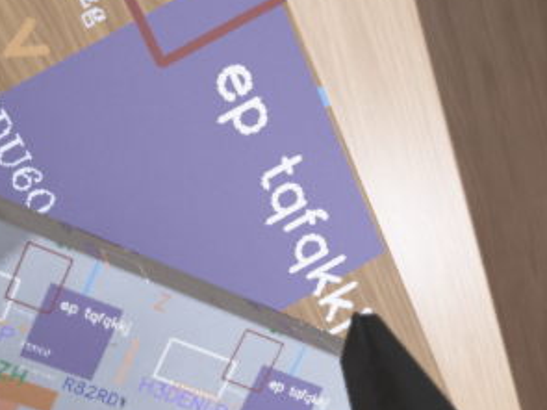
The surface at [173, 242] and the surface at [408, 60] sit about 0.11 metres from each other.
Of the surface at [173, 242] and the surface at [2, 205], the shallower in depth is the surface at [2, 205].
From the viewpoint of this photo, the surface at [408, 60] is 0.28 metres away.
How much farther the surface at [373, 281] is than the surface at [208, 17] from the camera: 0.04 metres.
From the viewpoint of this photo, the surface at [199, 167] is 0.26 metres away.
The surface at [358, 128] lies at roughly 0.28 metres from the camera.
